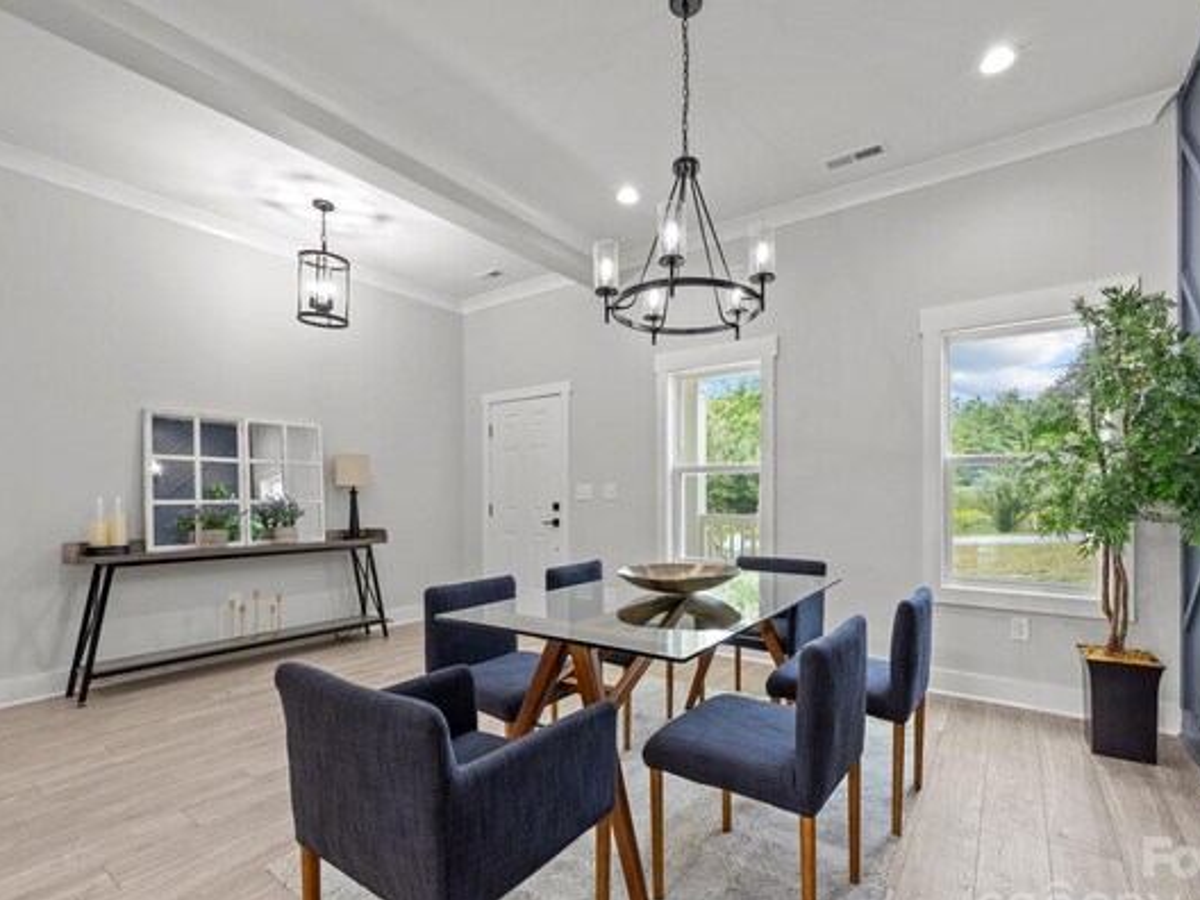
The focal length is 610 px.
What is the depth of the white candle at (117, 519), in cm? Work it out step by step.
Opposite edges: (117, 496), (117, 547)
Physical span ≈ 30.1 cm
Span in pixels = 547 - 496 = 51 px
Depth = focal length * physical span / span in pixels = 610 * 30.1 / 51 = 360.0 cm
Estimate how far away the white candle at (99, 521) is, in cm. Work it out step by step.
Opposite edges: (99, 496), (99, 546)
Physical span ≈ 29.5 cm
Span in pixels = 546 - 496 = 50 px
Depth = focal length * physical span / span in pixels = 610 * 29.5 / 50 = 359.9 cm
